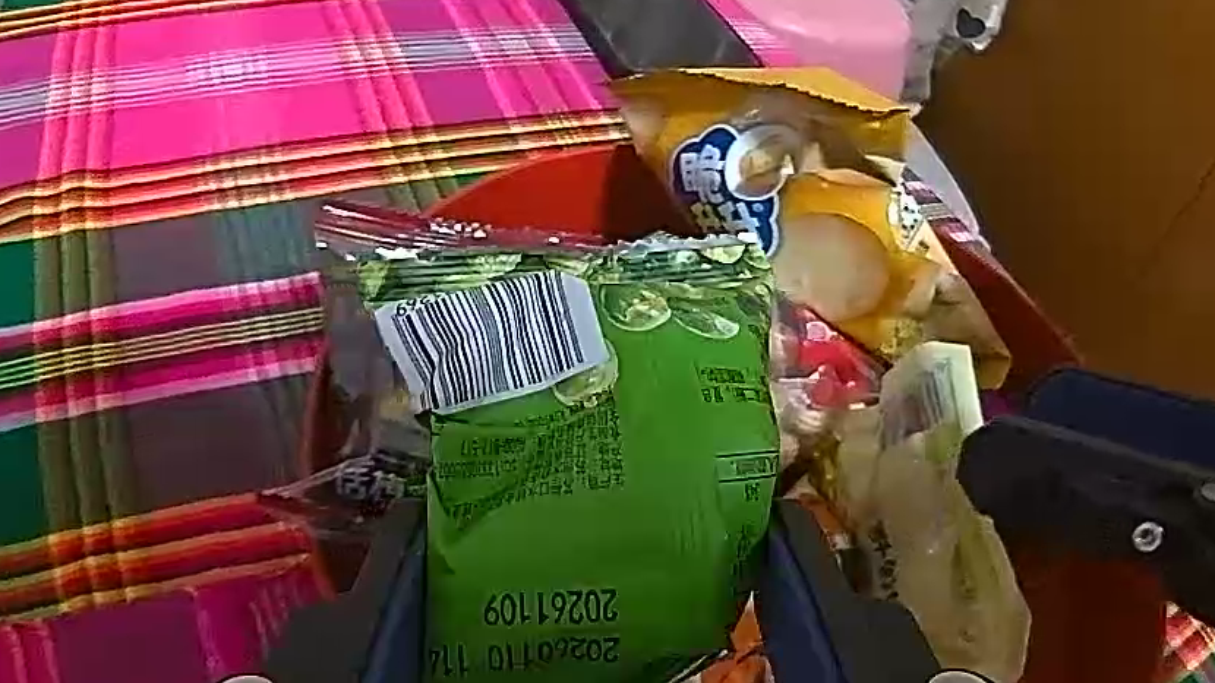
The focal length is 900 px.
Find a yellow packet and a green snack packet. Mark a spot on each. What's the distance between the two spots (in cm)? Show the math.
Yellow packet: pixel (786, 155), depth ≈ 20.7 cm
Green snack packet: pixel (592, 386), depth ≈ 11.8 cm
Offset across the image ≈ 6.5 cm
Depth offset = 20.7 - 11.8 = 8.9 cm
Straight-line distance = sqrt(offset across the image^2 + depth offset^2) = sqrt(6.5^2 + 8.9^2) = 11.0 cm
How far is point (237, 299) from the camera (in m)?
0.266
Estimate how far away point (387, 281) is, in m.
0.132
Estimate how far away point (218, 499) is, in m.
0.218
